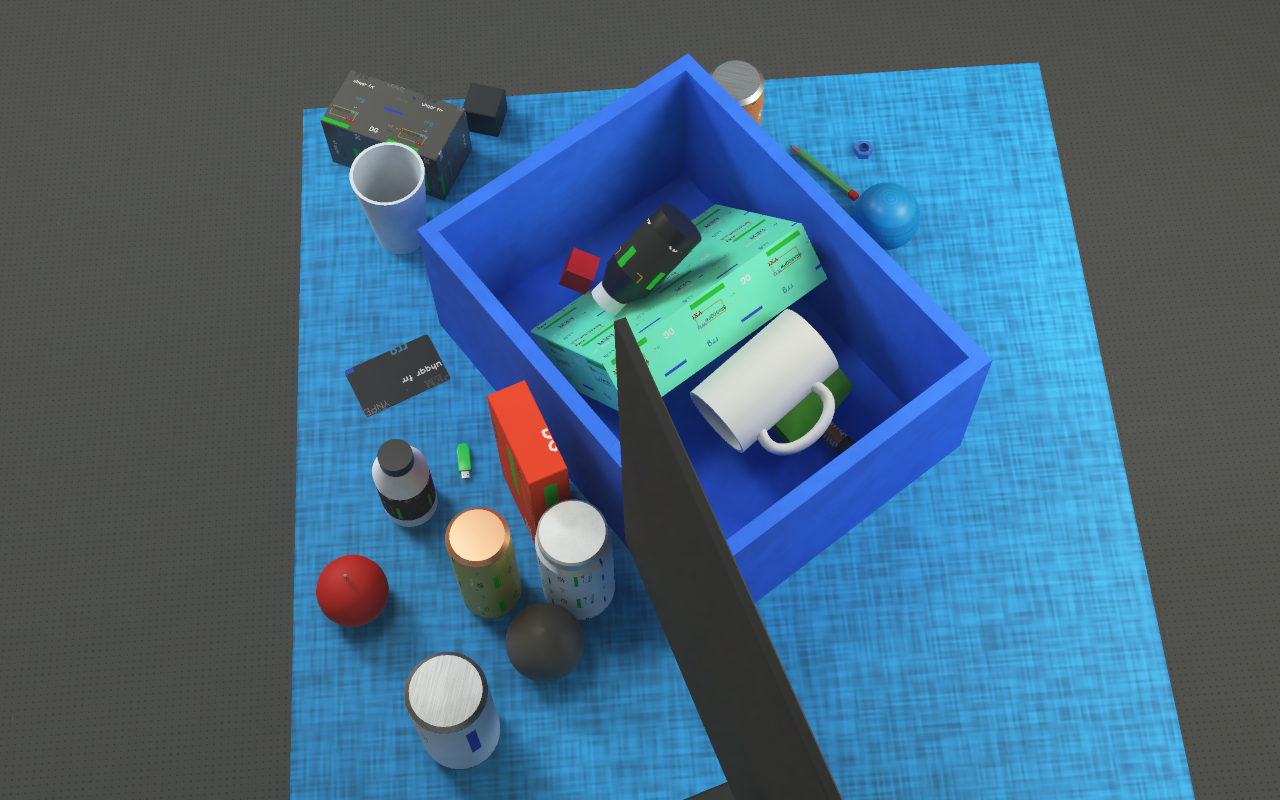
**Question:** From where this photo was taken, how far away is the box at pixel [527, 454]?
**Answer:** ~4.5 ft

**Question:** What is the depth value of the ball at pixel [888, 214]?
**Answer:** ~5.3 ft

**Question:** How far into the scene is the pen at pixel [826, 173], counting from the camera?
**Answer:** ~5.5 ft

